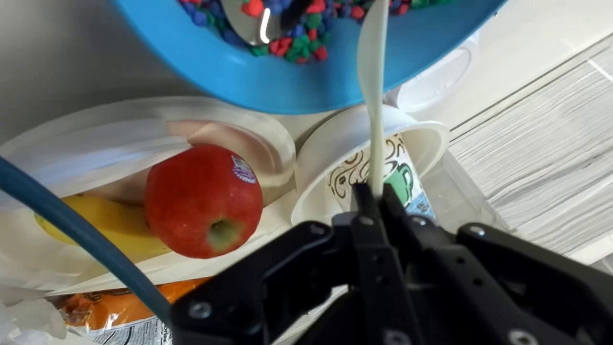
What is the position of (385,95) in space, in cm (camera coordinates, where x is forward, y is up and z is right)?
(28.8, 6.5, 6.3)

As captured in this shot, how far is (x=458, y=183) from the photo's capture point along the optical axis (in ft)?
1.491

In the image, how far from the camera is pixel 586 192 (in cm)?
37.9

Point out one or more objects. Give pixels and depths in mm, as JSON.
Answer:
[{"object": "cream plastic spoon", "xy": [371, 81], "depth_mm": 149}, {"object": "apple", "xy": [204, 201], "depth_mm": 209}]

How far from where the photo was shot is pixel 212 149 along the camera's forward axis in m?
0.234

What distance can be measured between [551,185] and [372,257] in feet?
1.270

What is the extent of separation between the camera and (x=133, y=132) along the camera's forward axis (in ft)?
0.511

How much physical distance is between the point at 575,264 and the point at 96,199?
251 millimetres

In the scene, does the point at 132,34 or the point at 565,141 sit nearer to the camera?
the point at 132,34

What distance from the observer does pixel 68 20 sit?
0.147 m

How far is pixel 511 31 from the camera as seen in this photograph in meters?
0.308

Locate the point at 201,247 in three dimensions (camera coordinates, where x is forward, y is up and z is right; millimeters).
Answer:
(221, -47, -68)

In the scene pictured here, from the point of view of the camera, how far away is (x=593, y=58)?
16.77 inches

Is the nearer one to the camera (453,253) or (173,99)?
(453,253)

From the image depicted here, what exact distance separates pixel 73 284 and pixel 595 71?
58.9 centimetres

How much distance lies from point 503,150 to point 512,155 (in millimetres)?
11

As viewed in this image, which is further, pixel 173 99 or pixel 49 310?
pixel 49 310

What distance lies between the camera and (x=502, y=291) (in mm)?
86
